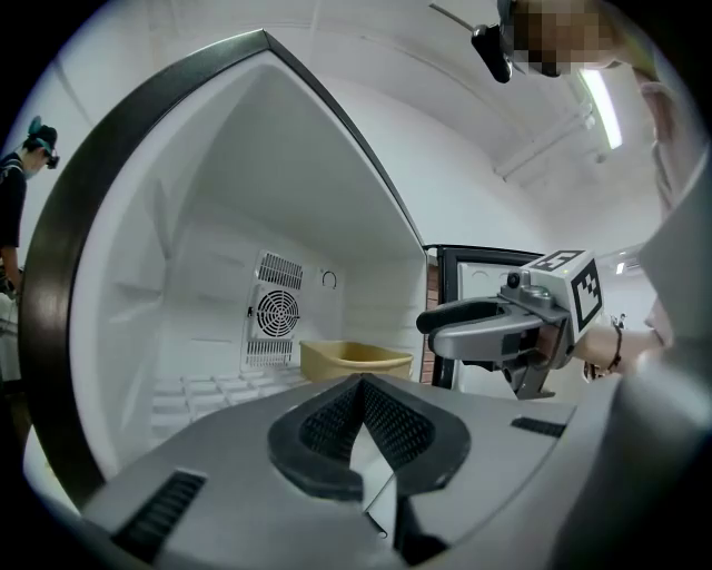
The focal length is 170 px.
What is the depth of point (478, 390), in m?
0.251
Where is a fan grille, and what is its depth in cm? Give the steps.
Location: (276, 313)
Edges: (261, 330), (294, 297)
Size in pixels = sqrt((294 - 261)^2 + (330 - 297)^2) = 47 px
Physical size: about 8.1 cm
Depth = focal length * physical size / size in pixels = 170 * 8.1 / 47 = 29.3 cm
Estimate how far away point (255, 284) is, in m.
0.248
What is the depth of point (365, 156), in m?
0.134
